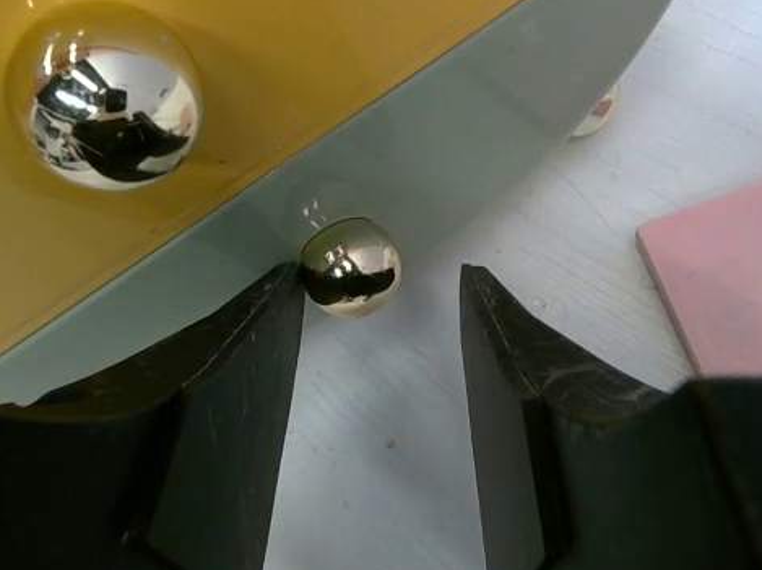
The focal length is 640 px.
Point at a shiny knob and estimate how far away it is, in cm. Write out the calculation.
Location: (101, 83)
Endpoints: (7, 96), (199, 96)
Size in pixels = 199 - 7 = 192 px
Real size ≈ 2.5 cm
Distance = focal length × real size / size in pixels = 640 × 2.5 / 192 = 8.3 cm
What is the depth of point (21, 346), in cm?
12.4
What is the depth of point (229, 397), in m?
0.094
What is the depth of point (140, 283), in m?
0.127
